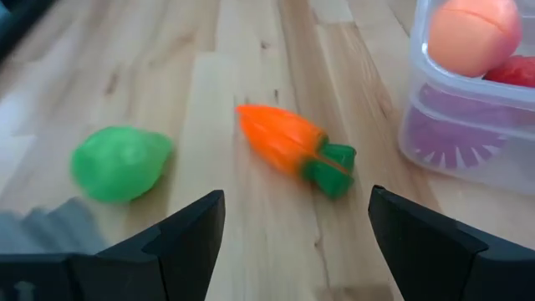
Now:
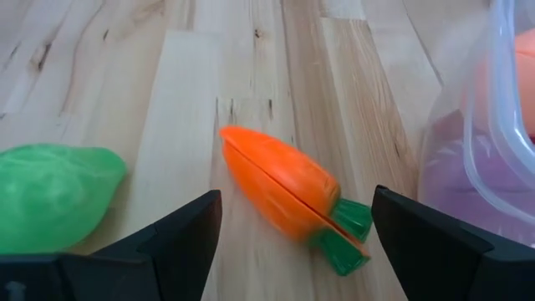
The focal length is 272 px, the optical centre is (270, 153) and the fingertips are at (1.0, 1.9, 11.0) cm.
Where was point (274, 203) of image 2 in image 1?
[277, 148]
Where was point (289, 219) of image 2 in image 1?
[288, 157]
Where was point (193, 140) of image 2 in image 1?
[219, 125]
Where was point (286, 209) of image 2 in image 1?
[285, 150]
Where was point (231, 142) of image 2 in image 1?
[247, 115]
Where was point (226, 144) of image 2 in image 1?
[243, 117]
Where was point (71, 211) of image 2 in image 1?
[138, 165]
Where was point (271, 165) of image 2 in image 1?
[274, 124]
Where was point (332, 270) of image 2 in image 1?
[329, 201]
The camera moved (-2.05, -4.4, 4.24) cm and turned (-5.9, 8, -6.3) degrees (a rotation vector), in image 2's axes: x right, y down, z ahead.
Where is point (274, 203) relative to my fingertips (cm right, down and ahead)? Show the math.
Match in image 1: (277, 148)
Lens distortion: small
Without the rotation = (277, 148) rotated by (5.9, -8, 6.3) degrees = (241, 118)
Disparity in y = 118 - 203 = -85 px
Pixels from centre = 118 - 153 = -35 px
Depth = (focal length × move down - pixels from centre × move ahead) / disparity = (272 × (-4.4) - (-35) × 4.24) / (-85) = (-1196.8 - (-148.4)) / (-85) = -1048.4 / (-85) = 12.3 cm
Right of the camera = (x - centre x) × depth / focal length = (274 - 270) × 12.3 / 272 = 0.2 cm
Down from the camera = (y - centre y) × depth / focal length = (203 - 153) × 12.3 / 272 = 2.3 cm
From the fingertips = (right, down, depth) - fingertips = (0.2, 2.3, 12.3) - (1.0, 1.9, 11.0) = (-0.8, 0.4, 1.3) cm
Between the fingers? maybe
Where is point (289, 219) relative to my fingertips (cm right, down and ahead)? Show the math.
Match in image 1: (288, 157)
Lens distortion: small
Without the rotation = (288, 157) rotated by (5.9, -8, 6.3) degrees = (251, 129)
Disparity in y = 129 - 219 = -90 px
Pixels from centre = 129 - 153 = -24 px
Depth = (focal length × move down - pixels from centre × move ahead) / disparity = (272 × (-4.4) - (-24) × 4.24) / (-90) = (-1196.8 - (-101.76)) / (-90) = -1095.04 / (-90) = 12.2 cm
Right of the camera = (x - centre x) × depth / focal length = (289 - 270) × 12.2 / 272 = 0.9 cm
Down from the camera = (y - centre y) × depth / focal length = (219 - 153) × 12.2 / 272 = 3.0 cm
From the fingertips = (right, down, depth) - fingertips = (0.9, 3.0, 12.2) - (1.0, 1.9, 11.0) = (-0.1, 1.1, 1.2) cm
Between the fingers? maybe
